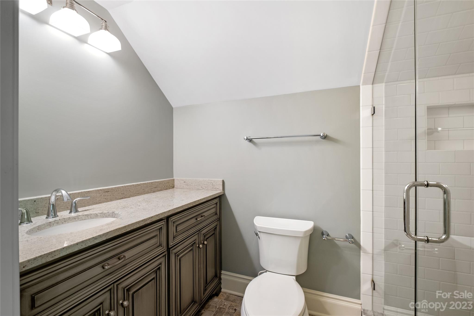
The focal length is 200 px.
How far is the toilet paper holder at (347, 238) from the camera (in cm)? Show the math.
Opposite edges: (321, 234), (353, 239)
Actual size: about 24.2 cm
Apparent size = sqrt((353 - 321)^2 + (239 - 234)^2) = 32 px
Distance from the camera = focal length * actual size / apparent size = 200 * 24.2 / 32 = 151.2 cm
